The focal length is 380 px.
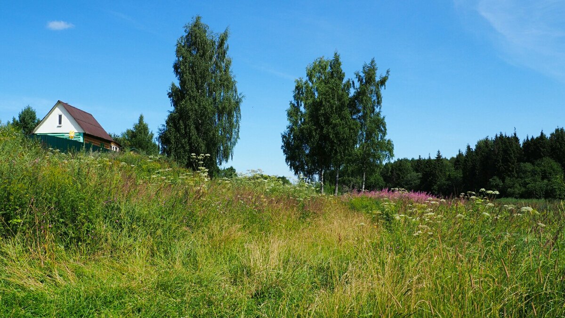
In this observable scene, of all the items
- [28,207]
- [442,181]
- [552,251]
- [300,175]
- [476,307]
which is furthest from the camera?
[442,181]

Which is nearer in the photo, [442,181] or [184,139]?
[184,139]

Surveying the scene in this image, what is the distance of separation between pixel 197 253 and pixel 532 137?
50.3 m

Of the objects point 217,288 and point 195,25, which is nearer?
point 217,288

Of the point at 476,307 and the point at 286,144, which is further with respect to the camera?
the point at 286,144

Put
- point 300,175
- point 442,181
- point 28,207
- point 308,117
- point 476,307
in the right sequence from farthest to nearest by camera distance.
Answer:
1. point 442,181
2. point 308,117
3. point 300,175
4. point 28,207
5. point 476,307

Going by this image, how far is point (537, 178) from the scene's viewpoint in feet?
118

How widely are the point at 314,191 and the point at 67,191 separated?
9334 mm

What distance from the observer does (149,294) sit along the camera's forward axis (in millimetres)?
3516

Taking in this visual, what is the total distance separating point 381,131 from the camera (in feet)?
97.3

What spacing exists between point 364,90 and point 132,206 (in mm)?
25272

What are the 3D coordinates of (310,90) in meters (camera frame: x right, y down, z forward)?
(2.13, -5.22, 28.89)

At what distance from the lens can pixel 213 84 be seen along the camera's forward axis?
90.6 ft

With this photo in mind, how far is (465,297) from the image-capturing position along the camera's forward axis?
277cm

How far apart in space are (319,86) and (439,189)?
34.0m

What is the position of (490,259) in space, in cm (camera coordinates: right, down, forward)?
(200, 96, 364)

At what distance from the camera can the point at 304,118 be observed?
90.4 feet

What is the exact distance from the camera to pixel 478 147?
168 ft

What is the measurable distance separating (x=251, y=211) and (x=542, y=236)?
4.29m

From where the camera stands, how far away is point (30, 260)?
403cm

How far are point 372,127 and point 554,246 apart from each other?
2570 centimetres

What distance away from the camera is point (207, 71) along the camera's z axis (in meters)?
27.4

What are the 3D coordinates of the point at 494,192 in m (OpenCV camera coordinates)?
(3.50, 0.55, 6.27)
